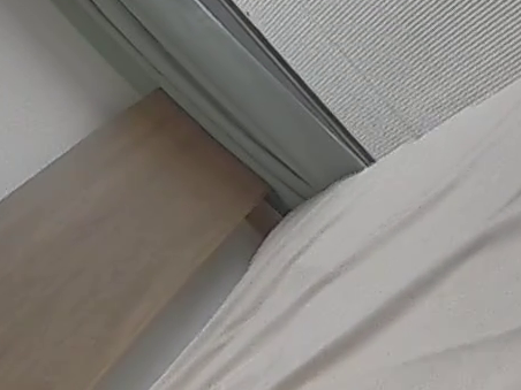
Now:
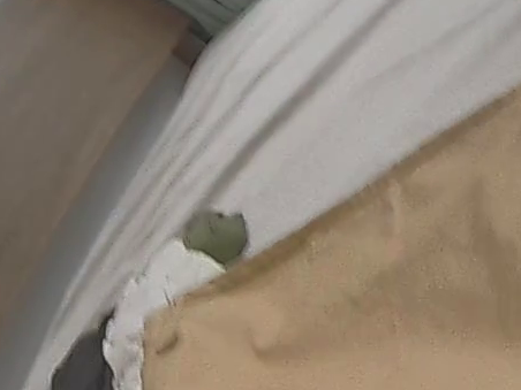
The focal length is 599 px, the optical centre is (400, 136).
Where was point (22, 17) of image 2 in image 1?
[98, 162]
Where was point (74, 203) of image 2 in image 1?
[115, 365]
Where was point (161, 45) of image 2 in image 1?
[235, 211]
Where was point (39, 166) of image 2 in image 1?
[86, 321]
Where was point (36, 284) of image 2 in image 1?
out of view
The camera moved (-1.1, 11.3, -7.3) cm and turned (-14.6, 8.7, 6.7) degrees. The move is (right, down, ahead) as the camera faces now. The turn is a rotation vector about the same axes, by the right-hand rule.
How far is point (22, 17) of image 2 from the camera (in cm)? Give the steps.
Same point in image 1: (98, 162)
Lens distortion: too large to triangulate
Depth by eye ≈ 119.2 cm
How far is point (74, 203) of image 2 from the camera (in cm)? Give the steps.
Same point in image 1: (115, 365)
Lens distortion: too large to triangulate
Depth by eye ≈ 114.2 cm
